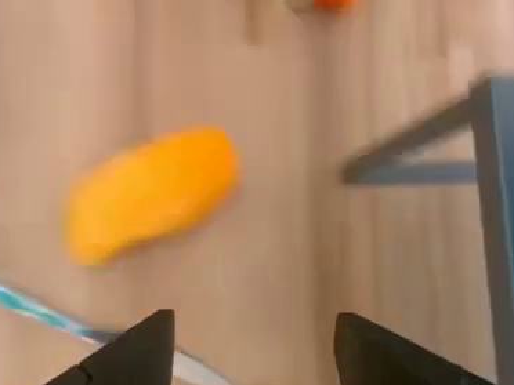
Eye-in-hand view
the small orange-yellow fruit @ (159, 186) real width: 2.1 inches
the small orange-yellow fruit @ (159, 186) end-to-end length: 4.3 inches
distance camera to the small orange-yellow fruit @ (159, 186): 10.5 inches
